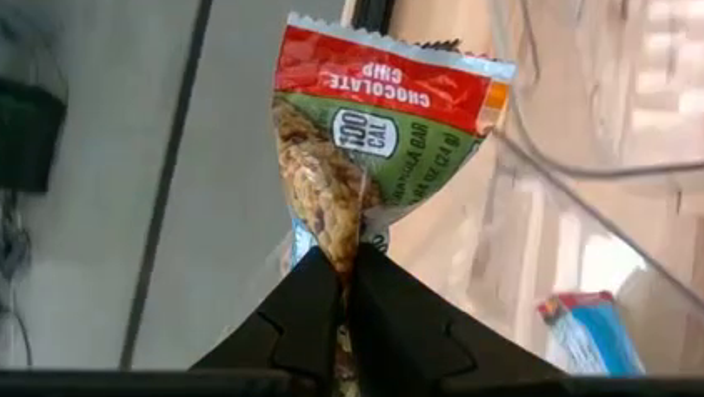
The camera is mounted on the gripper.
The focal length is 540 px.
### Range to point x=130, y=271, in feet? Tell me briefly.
The image puts point x=130, y=271 at a depth of 6.3 ft.

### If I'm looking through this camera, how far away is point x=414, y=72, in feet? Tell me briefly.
From the lens, point x=414, y=72 is about 0.3 ft away.

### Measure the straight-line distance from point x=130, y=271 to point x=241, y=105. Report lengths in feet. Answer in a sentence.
A straight line from point x=130, y=271 to point x=241, y=105 would be 2.5 ft long.

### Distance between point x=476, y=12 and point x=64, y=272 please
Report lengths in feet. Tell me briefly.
distance from point x=476, y=12 to point x=64, y=272 is roughly 7.6 ft

